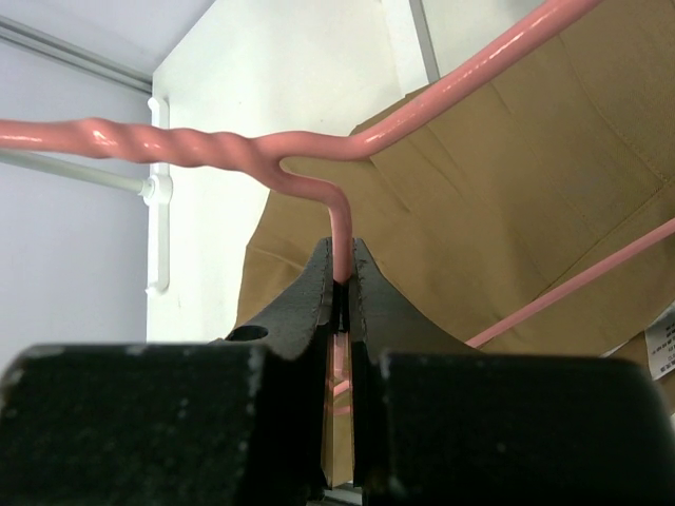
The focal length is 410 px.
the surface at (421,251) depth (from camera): 34 cm
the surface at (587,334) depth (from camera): 25 cm
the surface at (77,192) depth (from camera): 77 cm
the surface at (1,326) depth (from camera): 63 cm
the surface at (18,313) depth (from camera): 65 cm
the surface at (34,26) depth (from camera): 62 cm
